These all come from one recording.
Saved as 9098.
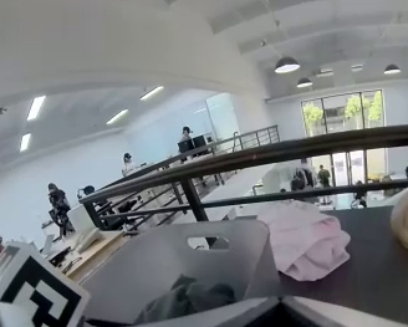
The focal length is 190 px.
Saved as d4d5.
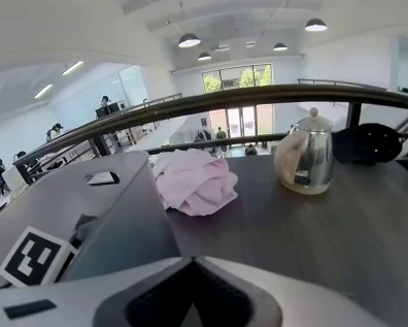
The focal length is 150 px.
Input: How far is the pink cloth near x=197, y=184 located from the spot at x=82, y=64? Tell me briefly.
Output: roughly 6.01 meters
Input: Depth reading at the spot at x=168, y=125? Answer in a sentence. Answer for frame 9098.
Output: I'd say 6.40 meters.
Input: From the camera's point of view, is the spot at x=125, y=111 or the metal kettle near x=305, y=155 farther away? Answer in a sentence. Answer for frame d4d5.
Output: The farther one is the spot at x=125, y=111.
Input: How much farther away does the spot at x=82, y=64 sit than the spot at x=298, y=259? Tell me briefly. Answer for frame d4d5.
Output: 3.48 meters.
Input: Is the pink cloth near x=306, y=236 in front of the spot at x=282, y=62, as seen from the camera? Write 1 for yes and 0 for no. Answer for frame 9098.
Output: 1
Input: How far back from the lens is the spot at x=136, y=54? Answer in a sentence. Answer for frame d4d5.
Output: I'd estimate 3.71 meters.
